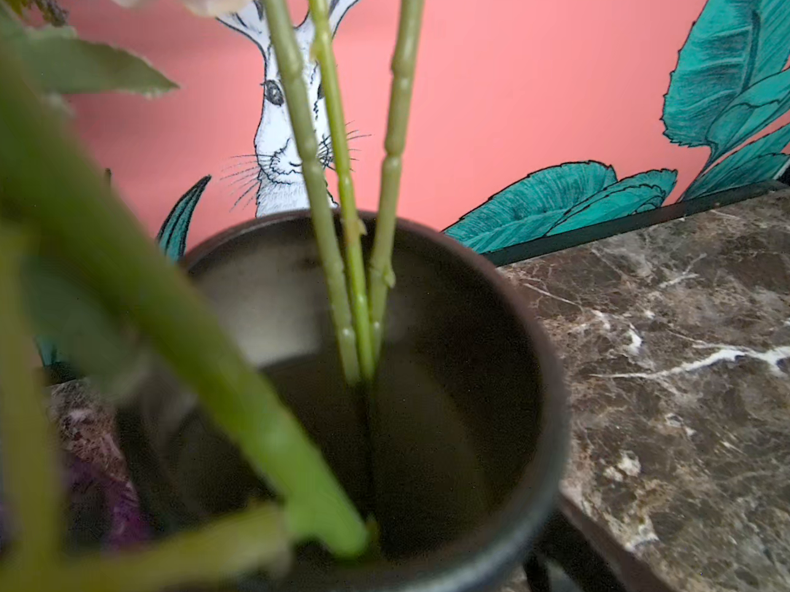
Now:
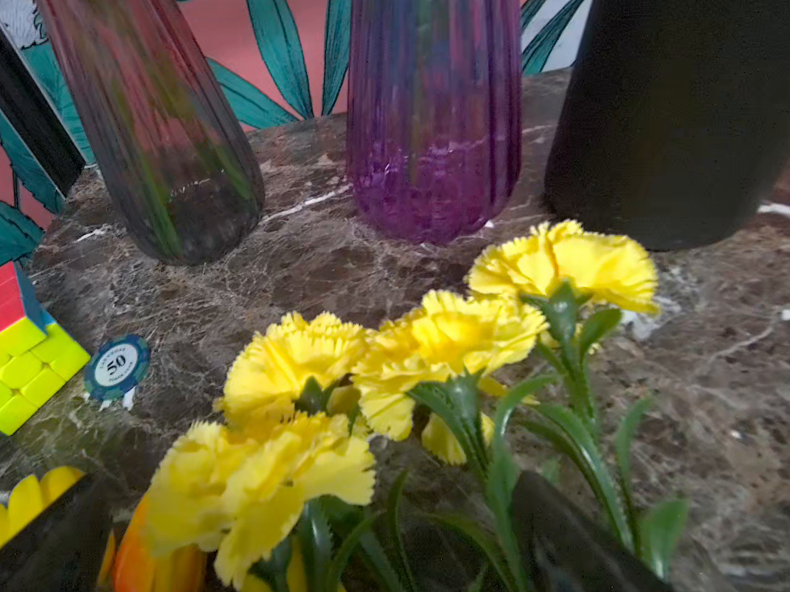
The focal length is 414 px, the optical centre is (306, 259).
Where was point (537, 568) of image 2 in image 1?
on the gripper
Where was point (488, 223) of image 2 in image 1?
out of view
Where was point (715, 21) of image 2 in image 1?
out of view
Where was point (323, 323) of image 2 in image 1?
out of view
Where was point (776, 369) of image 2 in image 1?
out of view
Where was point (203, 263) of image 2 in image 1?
out of view
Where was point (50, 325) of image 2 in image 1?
out of view
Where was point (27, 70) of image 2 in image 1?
out of view
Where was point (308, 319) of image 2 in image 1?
out of view
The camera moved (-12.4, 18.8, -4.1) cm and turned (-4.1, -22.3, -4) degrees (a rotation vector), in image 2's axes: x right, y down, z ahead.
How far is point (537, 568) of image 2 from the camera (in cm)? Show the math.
Match in image 1: it moves with the camera, so can't triangulate
Depth by eye ≈ 8.6 cm
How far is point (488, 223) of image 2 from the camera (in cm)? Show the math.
Match in image 1: out of view, so can't triangulate
Depth by eye ≈ 26.3 cm
